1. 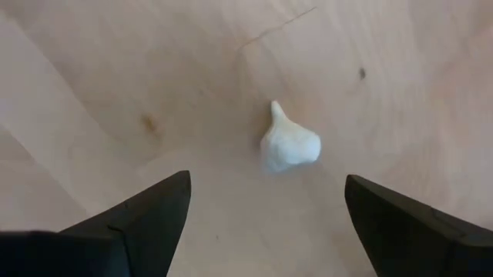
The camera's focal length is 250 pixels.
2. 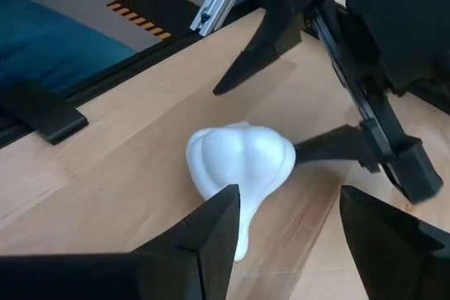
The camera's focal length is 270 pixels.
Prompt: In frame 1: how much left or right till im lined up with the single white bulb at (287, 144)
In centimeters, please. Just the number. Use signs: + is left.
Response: -1.0

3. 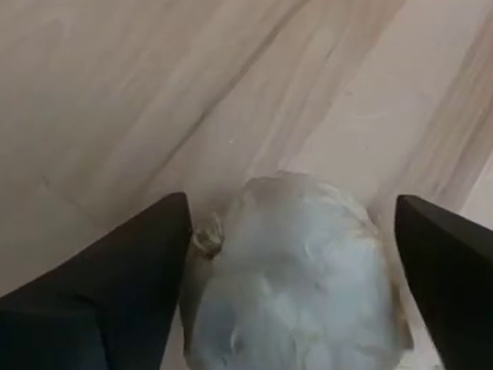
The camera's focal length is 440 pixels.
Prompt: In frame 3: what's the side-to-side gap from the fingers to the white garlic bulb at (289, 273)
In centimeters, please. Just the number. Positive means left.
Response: 0.4

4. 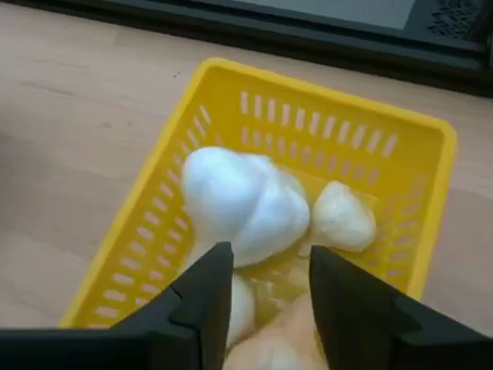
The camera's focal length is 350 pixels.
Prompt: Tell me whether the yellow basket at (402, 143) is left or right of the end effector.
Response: right

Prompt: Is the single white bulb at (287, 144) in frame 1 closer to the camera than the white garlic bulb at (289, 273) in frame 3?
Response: No

